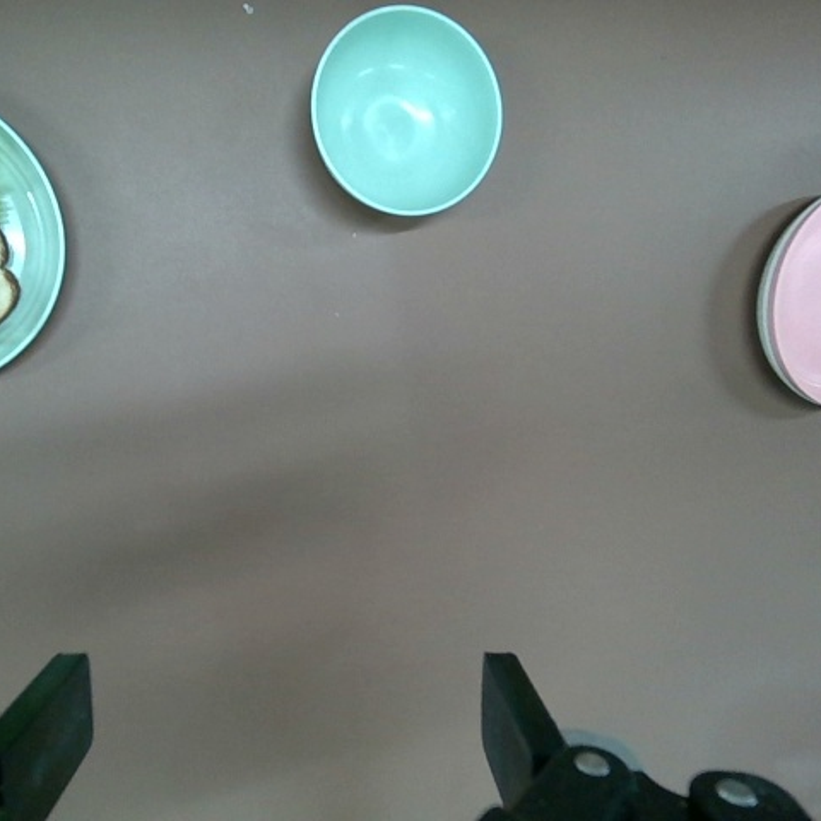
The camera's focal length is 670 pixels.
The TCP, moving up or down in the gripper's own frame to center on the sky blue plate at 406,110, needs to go 26 centimeters up.
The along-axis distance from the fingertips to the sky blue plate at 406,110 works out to 35 centimeters.
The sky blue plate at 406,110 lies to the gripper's right.
